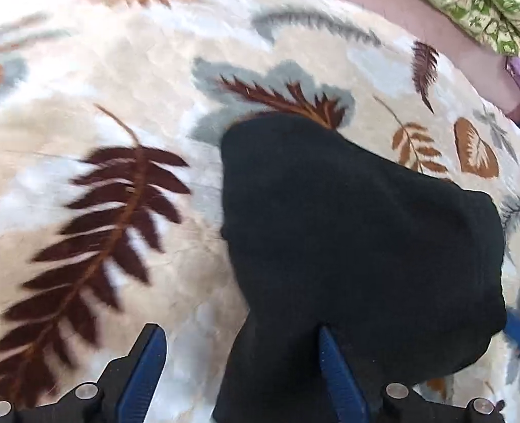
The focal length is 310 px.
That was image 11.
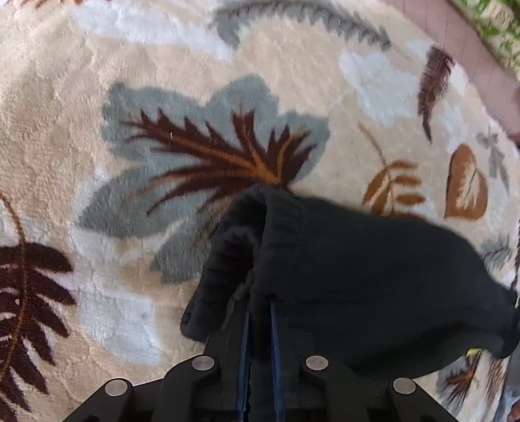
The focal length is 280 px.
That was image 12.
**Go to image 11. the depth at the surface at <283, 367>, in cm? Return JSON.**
{"answer_cm": 10.4}

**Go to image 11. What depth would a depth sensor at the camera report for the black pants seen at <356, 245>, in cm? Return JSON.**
{"answer_cm": 12.2}

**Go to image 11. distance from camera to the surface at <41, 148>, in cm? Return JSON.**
{"answer_cm": 13.7}

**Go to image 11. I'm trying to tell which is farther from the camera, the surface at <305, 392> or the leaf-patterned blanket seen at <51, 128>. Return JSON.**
{"answer": "leaf-patterned blanket seen at <51, 128>"}

